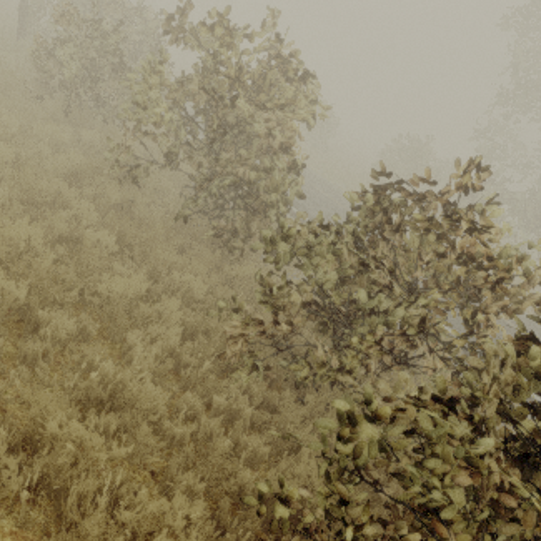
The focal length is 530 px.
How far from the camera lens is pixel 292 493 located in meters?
3.59

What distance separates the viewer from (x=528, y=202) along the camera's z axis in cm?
2449

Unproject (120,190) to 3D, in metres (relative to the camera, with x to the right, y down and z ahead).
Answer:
(-2.45, -1.28, 8.37)

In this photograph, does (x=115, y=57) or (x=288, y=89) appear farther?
(x=115, y=57)

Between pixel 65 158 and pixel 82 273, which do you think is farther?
pixel 65 158

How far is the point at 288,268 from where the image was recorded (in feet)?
32.8

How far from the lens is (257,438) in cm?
471

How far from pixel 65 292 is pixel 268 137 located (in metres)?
4.23

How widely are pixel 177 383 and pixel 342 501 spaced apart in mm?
2815

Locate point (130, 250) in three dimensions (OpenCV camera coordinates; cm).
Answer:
(-199, -28, 726)

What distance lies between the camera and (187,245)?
8319mm

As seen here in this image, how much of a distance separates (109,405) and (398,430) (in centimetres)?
243

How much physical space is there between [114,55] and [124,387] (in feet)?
30.8

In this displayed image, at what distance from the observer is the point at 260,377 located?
5.70 meters

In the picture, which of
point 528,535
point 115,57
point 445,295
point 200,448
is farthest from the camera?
point 115,57

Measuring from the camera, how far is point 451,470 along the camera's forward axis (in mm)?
2856

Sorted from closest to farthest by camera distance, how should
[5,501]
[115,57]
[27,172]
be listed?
[5,501]
[27,172]
[115,57]

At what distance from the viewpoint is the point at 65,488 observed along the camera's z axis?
131 inches

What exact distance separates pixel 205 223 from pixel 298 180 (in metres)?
1.78

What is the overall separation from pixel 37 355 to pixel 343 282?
9.65 ft

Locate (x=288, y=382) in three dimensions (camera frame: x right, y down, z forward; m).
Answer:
(0.17, 1.33, 6.38)

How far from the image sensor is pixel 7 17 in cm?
1837

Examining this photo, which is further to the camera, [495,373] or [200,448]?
[200,448]
